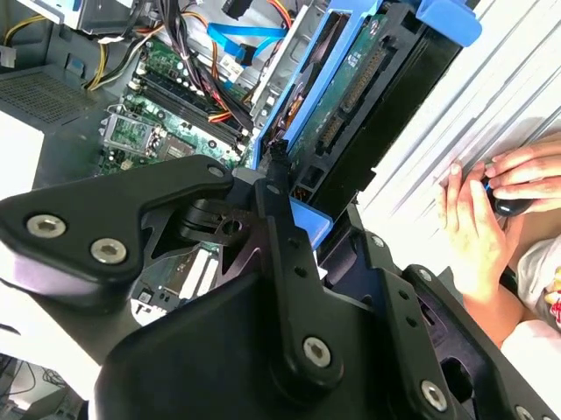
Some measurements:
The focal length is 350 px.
Tell me how far into the scene the spot at (494,400) sits, measured from the camera. In mm, please.
Answer: In this image, the depth of the spot at (494,400) is roughly 79 mm.
how far away is the spot at (440,180) from the camera in this shot
In mm, please.
Answer: The picture puts the spot at (440,180) at a depth of 485 mm.
Where along the depth axis is the spot at (307,259), counting from the camera in mm?
Answer: From the lens, the spot at (307,259) is about 89 mm away.
How far into the scene is the spot at (369,175), counting from the camera in mm?
Answer: The depth of the spot at (369,175) is 128 mm.
Give me the range from the camera to the spot at (73,86). In mm, please.
Answer: Relative to the camera, the spot at (73,86) sits at a depth of 418 mm.
